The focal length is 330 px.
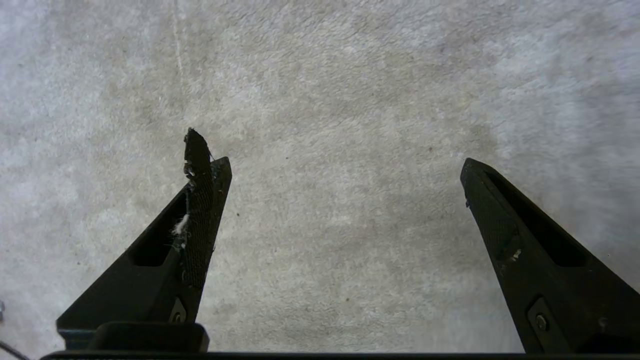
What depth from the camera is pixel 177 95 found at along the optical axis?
14.41 inches

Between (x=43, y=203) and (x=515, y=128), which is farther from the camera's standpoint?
(x=43, y=203)

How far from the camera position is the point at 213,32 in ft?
1.110

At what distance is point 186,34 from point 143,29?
5.2 cm

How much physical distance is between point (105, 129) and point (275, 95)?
227 mm

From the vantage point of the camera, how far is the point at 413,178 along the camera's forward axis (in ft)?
1.095

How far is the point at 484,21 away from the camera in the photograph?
0.284m

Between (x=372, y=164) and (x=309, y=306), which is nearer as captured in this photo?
(x=372, y=164)

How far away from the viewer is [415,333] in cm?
38.0

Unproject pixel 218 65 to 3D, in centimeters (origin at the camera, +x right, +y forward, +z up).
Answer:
(-11.0, 34.7, 12.8)

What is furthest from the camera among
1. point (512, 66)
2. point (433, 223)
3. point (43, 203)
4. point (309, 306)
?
point (43, 203)

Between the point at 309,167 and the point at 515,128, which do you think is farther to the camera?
the point at 309,167

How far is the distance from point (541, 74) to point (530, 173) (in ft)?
0.292

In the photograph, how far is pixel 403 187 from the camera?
1.110 ft

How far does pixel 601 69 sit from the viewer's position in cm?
27.4

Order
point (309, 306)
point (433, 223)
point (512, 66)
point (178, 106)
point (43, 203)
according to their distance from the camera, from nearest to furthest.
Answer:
1. point (512, 66)
2. point (433, 223)
3. point (178, 106)
4. point (309, 306)
5. point (43, 203)

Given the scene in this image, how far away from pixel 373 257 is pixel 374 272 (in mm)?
19

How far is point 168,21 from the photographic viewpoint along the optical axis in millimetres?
345

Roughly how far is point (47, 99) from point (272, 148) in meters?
0.300

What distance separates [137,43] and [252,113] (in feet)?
0.503

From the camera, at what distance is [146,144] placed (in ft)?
1.288

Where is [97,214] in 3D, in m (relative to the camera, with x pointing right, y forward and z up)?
(-0.304, 0.439, -0.039)

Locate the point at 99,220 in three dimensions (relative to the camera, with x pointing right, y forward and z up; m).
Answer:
(-0.304, 0.442, -0.047)
